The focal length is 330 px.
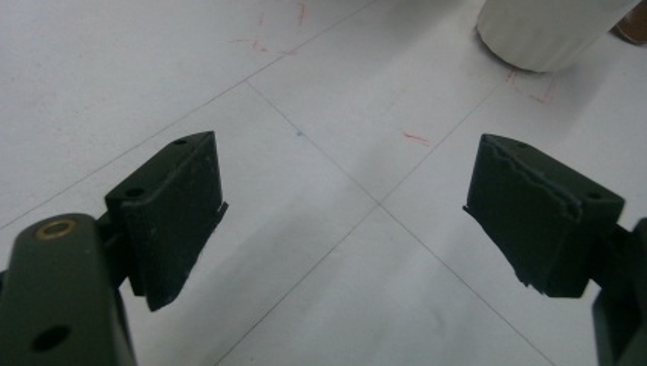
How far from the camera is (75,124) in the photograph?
5.81 inches

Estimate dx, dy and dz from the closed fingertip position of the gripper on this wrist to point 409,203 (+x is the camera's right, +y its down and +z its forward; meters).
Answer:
(0.034, 0.014, 0.040)

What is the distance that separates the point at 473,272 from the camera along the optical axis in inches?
5.39

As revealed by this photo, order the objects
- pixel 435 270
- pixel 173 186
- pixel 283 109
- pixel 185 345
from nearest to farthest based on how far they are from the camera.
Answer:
pixel 173 186, pixel 185 345, pixel 435 270, pixel 283 109

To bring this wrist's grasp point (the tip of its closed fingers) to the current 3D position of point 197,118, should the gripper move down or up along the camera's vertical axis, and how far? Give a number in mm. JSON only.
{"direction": "up", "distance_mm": 26}

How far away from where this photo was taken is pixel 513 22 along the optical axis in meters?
0.171

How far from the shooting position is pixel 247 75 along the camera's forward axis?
6.73 inches

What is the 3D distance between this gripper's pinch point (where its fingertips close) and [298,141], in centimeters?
5.4

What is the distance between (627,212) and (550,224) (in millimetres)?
130

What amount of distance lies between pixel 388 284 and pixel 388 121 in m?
0.081

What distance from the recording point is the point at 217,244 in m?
0.131

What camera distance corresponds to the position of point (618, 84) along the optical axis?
19.5 cm

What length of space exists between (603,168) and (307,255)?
0.157m

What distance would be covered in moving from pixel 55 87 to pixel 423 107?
18.0 cm

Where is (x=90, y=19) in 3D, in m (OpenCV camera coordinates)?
(-0.125, -0.089, 0.177)

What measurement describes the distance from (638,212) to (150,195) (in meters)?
0.207

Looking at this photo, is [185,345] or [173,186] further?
[185,345]

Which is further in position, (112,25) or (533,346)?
(112,25)

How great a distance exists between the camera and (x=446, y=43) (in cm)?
19.8

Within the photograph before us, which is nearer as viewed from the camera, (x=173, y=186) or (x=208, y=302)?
(x=173, y=186)

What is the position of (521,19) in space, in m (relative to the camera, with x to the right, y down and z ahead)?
(0.100, -0.084, 0.167)

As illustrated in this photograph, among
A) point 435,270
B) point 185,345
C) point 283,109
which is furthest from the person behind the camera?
point 283,109

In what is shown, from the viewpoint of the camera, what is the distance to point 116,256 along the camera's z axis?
0.068 metres

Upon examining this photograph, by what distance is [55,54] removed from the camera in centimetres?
16.4

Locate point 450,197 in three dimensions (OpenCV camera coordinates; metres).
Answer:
(0.058, 0.006, 0.152)

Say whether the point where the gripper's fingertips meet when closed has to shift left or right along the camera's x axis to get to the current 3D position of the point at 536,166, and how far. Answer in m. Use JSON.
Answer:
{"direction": "right", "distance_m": 0.045}

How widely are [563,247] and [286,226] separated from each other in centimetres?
9.5
